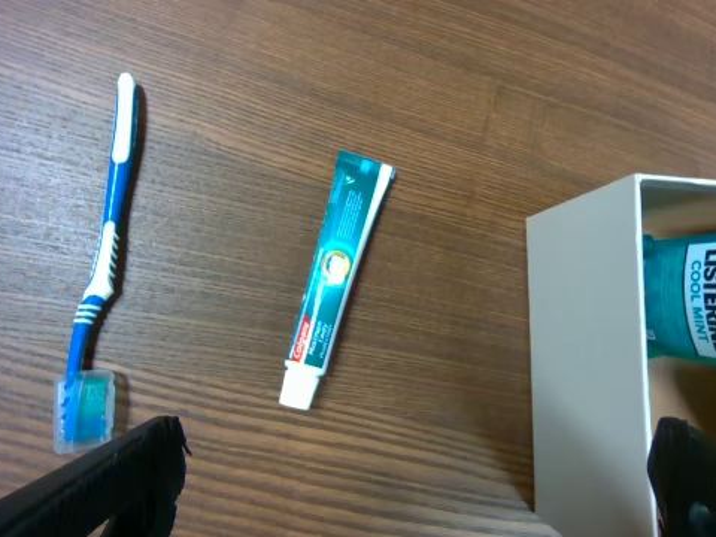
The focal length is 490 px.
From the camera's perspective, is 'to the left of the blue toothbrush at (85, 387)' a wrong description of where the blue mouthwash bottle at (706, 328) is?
Yes

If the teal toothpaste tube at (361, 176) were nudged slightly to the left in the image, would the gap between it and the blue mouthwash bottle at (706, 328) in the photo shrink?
No

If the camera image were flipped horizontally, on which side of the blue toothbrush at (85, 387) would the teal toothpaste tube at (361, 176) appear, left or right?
Left

